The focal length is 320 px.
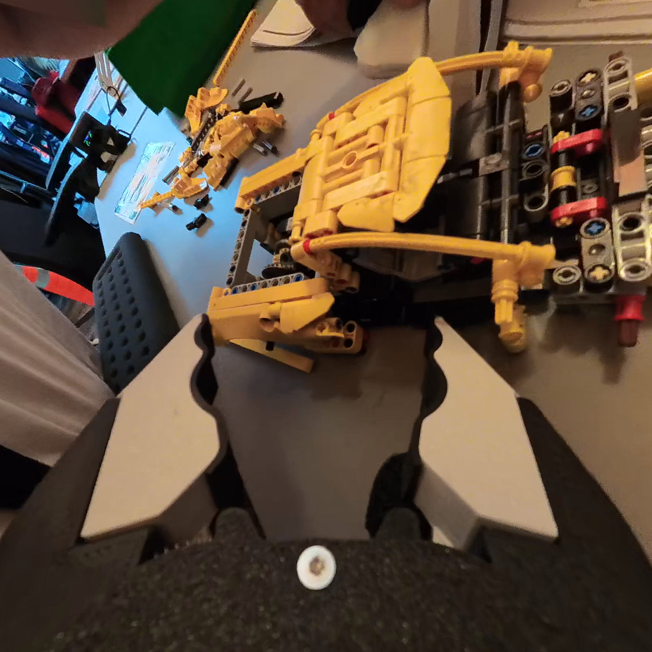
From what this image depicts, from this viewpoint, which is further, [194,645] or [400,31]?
[400,31]

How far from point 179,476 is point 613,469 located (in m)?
0.131

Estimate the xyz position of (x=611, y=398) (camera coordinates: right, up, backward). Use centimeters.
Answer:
(9.8, -2.5, -11.0)

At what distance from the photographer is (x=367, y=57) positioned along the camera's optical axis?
17.5 centimetres

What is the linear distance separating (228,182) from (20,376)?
24.8 cm

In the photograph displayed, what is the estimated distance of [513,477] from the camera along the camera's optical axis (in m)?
0.065

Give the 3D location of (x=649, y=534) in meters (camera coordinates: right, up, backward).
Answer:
(0.097, -0.063, -0.094)

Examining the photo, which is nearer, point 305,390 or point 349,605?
point 349,605

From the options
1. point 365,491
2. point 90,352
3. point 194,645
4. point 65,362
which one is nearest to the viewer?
point 194,645

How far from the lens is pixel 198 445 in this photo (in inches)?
2.83

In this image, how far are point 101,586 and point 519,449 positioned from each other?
8.4 cm

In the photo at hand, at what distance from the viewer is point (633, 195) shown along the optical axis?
4.02 inches

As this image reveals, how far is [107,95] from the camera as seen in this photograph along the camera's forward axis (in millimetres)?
968

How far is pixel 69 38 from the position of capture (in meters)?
0.268

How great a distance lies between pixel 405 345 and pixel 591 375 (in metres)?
0.073

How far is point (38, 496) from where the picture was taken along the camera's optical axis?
6.1cm

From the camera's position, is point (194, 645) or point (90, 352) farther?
point (90, 352)

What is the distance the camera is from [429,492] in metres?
0.067

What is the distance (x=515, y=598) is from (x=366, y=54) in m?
0.221

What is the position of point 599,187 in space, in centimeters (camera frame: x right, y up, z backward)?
(9.4, 4.7, -11.5)

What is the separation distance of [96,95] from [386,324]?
1.436m

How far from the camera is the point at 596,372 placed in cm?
11.5

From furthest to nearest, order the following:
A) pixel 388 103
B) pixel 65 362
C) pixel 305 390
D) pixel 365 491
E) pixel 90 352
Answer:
pixel 90 352 → pixel 65 362 → pixel 305 390 → pixel 365 491 → pixel 388 103
